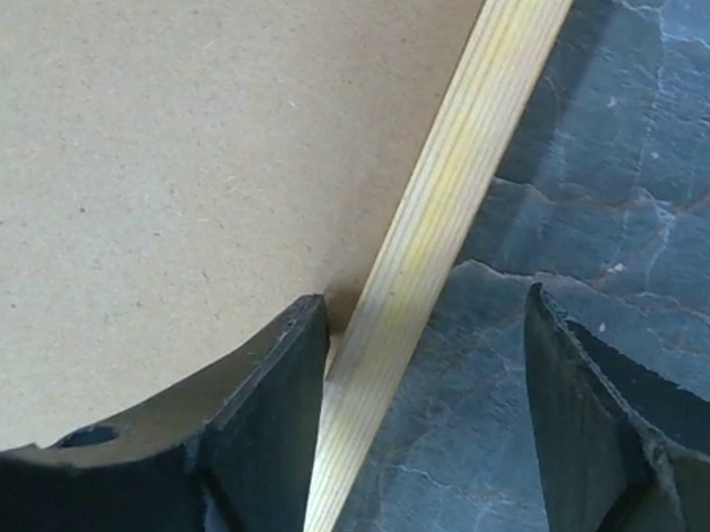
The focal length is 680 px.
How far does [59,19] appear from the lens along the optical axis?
16.0 centimetres

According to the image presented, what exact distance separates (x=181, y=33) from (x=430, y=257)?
0.075 meters

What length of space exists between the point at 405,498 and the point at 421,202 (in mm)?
77

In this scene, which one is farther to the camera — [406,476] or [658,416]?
[406,476]

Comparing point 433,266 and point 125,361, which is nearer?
point 433,266

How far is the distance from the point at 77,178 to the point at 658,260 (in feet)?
0.448

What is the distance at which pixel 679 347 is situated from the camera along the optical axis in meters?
0.148

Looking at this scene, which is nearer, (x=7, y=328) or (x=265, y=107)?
(x=265, y=107)

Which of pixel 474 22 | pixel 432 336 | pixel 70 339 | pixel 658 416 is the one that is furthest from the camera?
pixel 70 339

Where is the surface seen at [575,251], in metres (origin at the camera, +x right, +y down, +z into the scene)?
(0.050, -0.003, 0.149)

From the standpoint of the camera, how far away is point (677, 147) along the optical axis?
0.138 meters

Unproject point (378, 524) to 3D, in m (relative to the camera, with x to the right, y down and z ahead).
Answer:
(0.007, 0.066, 0.177)

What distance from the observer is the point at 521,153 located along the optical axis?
14.6cm

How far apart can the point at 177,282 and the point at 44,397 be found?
0.050 meters

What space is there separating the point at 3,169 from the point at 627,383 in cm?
15.2

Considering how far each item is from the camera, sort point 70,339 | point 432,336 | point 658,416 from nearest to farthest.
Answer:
point 658,416 → point 432,336 → point 70,339

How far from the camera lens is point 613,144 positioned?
141 millimetres

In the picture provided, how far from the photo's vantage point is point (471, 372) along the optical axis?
0.529 ft

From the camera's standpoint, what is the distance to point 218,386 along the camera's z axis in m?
0.095

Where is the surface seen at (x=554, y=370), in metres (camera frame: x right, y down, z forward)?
(0.029, 0.015, 0.096)

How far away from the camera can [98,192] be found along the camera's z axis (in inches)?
6.66

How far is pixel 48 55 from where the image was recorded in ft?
0.535

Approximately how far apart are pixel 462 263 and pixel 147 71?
8.4 cm
